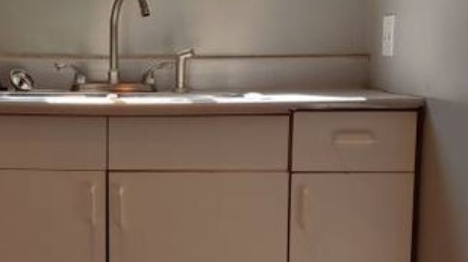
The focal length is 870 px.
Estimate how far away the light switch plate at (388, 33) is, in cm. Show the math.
Opposite edges: (389, 14), (387, 58)
True size ~ 12.7 cm
Size in pixels = sqrt((389 - 387)**2 + (58 - 14)**2) = 44 px
Depth = focal length * true size / size in pixels = 870 * 12.7 / 44 = 251.1 cm
